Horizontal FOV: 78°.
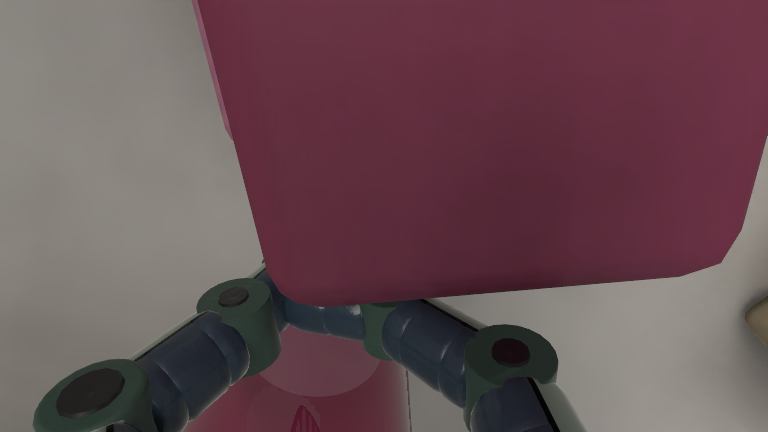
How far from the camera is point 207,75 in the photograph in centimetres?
11.6

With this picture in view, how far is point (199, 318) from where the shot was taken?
0.070 metres

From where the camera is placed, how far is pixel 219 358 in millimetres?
67

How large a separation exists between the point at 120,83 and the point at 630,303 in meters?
0.156

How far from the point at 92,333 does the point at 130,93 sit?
0.269 feet

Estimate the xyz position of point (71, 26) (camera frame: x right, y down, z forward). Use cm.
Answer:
(-7.3, -4.4, 11.1)

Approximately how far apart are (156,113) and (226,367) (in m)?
0.078

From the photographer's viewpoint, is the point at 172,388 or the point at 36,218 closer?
the point at 172,388

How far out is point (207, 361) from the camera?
2.60 inches

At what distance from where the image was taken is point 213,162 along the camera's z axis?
4.96 inches

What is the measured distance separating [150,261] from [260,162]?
0.115m

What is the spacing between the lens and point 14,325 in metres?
0.151

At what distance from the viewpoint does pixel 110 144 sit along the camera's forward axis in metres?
0.124

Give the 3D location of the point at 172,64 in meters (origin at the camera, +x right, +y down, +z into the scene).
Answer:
(-0.051, -0.036, 0.115)

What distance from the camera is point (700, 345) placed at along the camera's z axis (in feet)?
0.511

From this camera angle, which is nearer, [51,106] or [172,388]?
[172,388]

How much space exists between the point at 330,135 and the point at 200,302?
1.84 inches

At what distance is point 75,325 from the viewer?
0.495 feet

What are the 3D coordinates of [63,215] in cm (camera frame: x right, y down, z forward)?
(-8.9, 0.0, 13.3)

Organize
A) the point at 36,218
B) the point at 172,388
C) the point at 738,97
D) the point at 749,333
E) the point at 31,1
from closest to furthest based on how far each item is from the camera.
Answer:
the point at 738,97, the point at 172,388, the point at 31,1, the point at 36,218, the point at 749,333

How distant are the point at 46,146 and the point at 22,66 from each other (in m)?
0.020

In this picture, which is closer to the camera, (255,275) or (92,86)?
(255,275)

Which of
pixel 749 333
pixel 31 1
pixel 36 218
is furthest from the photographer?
pixel 749 333
